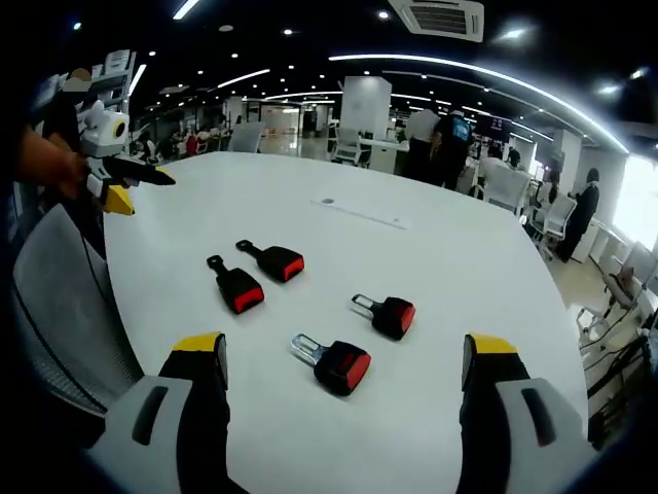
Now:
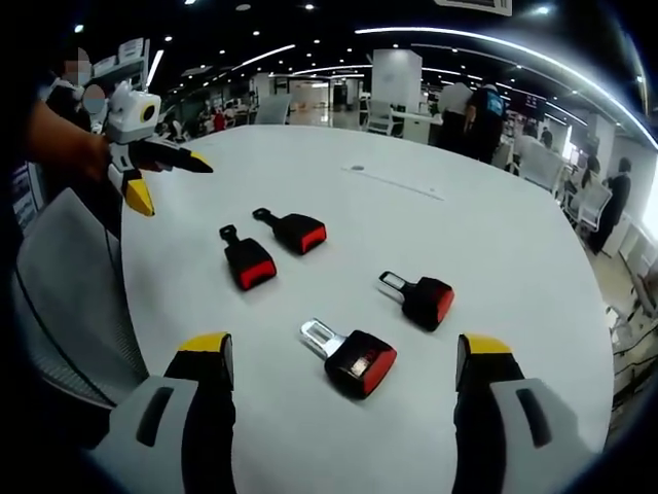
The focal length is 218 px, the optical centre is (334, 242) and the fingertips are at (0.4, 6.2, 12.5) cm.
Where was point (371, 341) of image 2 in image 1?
[350, 348]
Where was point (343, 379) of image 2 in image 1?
[330, 380]
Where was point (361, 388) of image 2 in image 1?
[345, 386]
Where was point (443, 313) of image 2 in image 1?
[407, 325]
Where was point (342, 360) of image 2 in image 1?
[327, 365]
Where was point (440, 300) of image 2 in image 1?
[403, 314]
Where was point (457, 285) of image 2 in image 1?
[418, 302]
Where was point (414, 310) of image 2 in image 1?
[382, 324]
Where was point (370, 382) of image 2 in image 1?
[352, 381]
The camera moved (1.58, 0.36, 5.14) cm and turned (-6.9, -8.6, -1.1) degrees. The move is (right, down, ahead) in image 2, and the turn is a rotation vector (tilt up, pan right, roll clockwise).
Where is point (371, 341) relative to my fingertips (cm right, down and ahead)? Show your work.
Same point in image 1: (350, 348)
Lens distortion: too large to triangulate
Estimated depth ~ 17.4 cm
Right of the camera ~ 3.2 cm
Down from the camera ~ 8.6 cm
Offset = (right, down, depth) - fingertips = (3.2, 8.6, 17.4) - (0.4, 6.2, 12.5) = (2.8, 2.4, 4.9) cm
If I closed now, would that point be between the fingertips? no
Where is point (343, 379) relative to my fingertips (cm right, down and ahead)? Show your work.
Same point in image 1: (330, 380)
Lens distortion: too large to triangulate
Estimated depth ~ 15.4 cm
Right of the camera ~ 0.8 cm
Down from the camera ~ 11.3 cm
Offset = (right, down, depth) - fingertips = (0.8, 11.3, 15.4) - (0.4, 6.2, 12.5) = (0.4, 5.1, 2.9) cm
If I closed now, would that point be between the fingertips? no
